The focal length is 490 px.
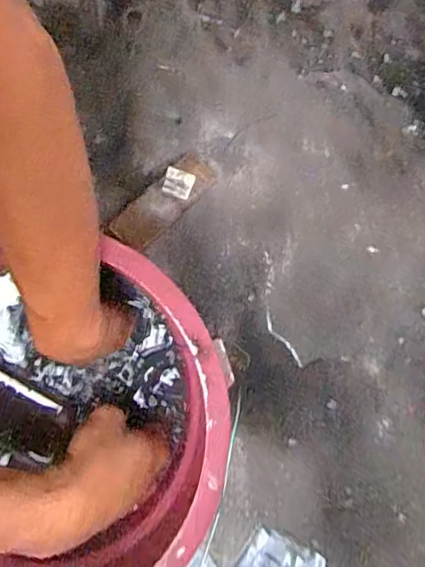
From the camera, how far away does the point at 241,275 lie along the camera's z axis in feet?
1.948

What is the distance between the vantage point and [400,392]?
0.624 meters

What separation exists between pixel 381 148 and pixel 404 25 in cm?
16.4

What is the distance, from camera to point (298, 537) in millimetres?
627

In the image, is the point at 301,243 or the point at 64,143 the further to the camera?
the point at 301,243

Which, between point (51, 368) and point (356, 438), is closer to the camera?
point (51, 368)

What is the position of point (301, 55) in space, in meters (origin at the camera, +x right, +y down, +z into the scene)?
(0.113, -0.288, 0.581)

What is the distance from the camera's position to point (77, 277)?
0.320 m

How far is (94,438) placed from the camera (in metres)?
0.398

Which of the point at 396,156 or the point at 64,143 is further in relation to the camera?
the point at 396,156

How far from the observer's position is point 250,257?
59.3cm

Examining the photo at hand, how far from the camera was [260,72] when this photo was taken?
57.7cm

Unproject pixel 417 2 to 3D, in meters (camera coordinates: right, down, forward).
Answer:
(0.262, -0.356, 0.584)

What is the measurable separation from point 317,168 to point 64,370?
361 millimetres

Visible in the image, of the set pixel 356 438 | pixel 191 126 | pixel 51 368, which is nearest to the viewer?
pixel 51 368

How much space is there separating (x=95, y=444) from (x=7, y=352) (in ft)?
0.408

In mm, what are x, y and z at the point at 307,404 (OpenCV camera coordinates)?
(105, 125, 618)

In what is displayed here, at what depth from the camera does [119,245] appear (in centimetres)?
36.2

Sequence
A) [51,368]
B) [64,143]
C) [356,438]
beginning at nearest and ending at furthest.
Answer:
[64,143], [51,368], [356,438]

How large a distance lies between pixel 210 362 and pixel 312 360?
0.878 ft

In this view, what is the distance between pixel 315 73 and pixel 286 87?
1.64 inches

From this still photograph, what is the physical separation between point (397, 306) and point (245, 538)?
304mm

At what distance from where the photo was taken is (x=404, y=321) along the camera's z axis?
616 mm
